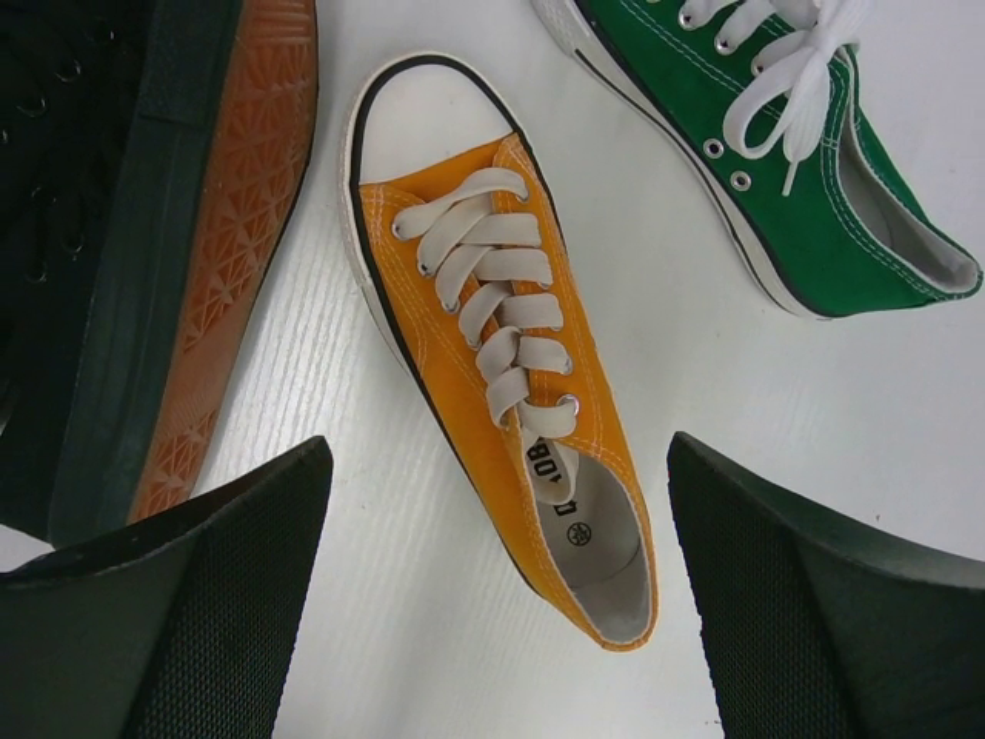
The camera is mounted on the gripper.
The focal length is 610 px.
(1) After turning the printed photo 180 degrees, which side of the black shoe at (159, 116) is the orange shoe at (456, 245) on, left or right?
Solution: Left.
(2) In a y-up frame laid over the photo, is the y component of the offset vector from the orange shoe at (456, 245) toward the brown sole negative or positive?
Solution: Positive.
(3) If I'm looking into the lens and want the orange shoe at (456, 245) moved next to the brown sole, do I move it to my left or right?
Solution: Right.
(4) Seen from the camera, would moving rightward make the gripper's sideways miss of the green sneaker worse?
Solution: No.
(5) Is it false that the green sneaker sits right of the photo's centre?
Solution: No.
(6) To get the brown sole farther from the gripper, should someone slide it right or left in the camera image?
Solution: Left.
